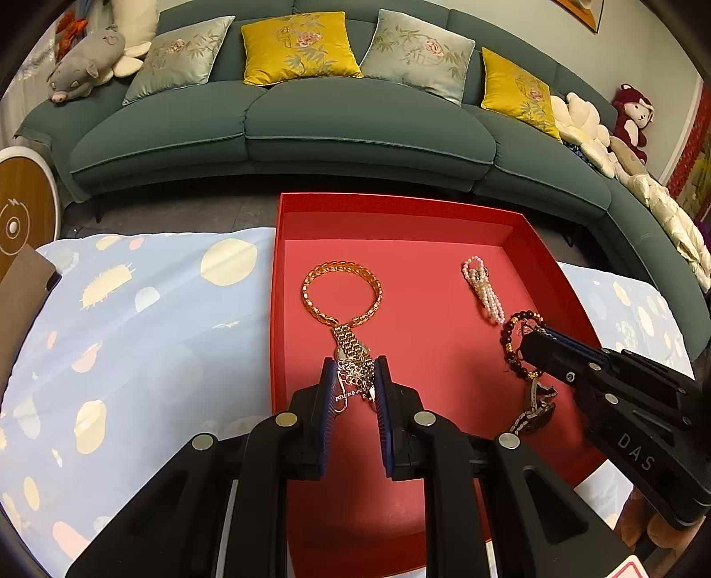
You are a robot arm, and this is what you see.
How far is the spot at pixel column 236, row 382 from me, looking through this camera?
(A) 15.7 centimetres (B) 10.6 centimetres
(A)
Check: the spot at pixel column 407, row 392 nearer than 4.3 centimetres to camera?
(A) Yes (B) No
(B)
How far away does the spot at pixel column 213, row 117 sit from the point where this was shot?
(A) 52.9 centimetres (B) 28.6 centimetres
(A)
